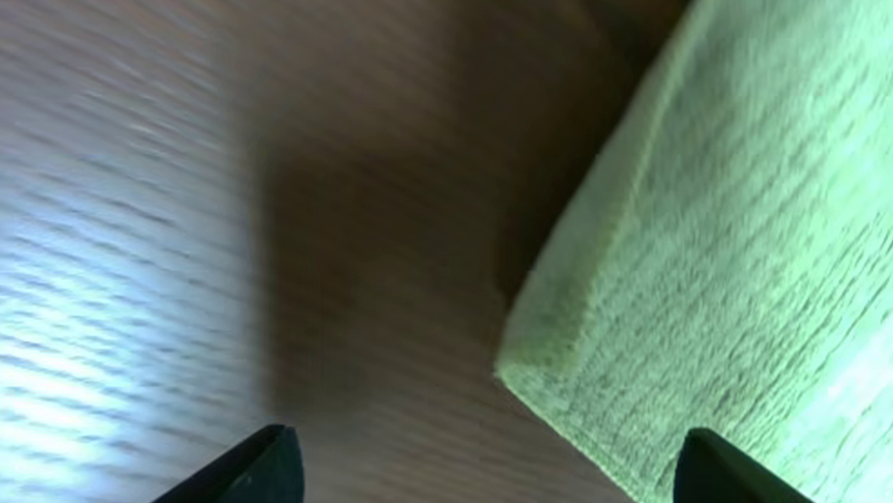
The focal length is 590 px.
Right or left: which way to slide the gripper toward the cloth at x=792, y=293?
right

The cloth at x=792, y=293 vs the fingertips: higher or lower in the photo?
higher

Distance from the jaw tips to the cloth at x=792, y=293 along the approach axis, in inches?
about 3.0 in

